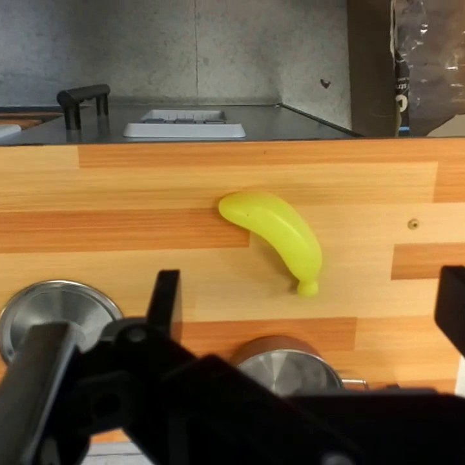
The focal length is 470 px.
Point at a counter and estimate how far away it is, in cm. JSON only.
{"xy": [31, 271], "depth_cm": 34.6}
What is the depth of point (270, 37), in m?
0.814
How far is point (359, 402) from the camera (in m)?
0.094
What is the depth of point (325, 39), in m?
0.821
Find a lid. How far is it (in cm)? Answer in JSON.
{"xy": [60, 306], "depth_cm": 35.6}
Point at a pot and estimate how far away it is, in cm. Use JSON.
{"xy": [289, 371], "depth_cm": 37.0}
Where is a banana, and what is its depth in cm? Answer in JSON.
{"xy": [286, 234], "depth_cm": 33.2}
